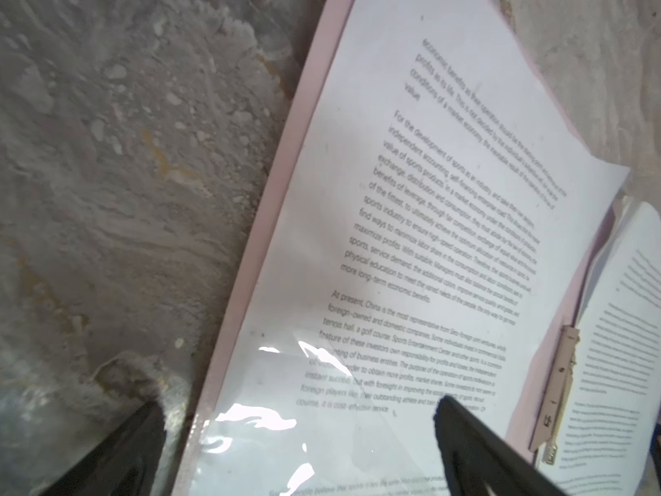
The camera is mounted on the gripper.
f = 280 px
in gripper-cam coordinates, is the sheet at (448, 200) an up move or a down move? Tell me briefly.

The gripper should go up.

How far does the TCP still need to travel forward to reach the level of the sheet at (448, 200)? Tell me briefly.

0.077m along the approach axis.

How far is the sheet at (448, 200) displaced sideways from the gripper fingers? Tell me briefly.

Close to 0.079m to the right.

